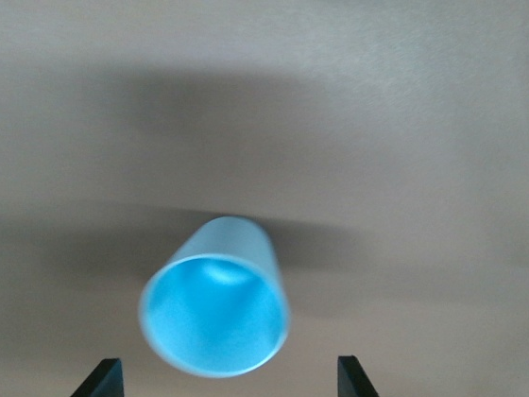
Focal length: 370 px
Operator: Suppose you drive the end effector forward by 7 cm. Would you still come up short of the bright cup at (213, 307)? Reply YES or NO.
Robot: YES
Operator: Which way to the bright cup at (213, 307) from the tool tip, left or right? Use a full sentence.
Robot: To center on the bright cup at (213, 307), the arm must translate left.
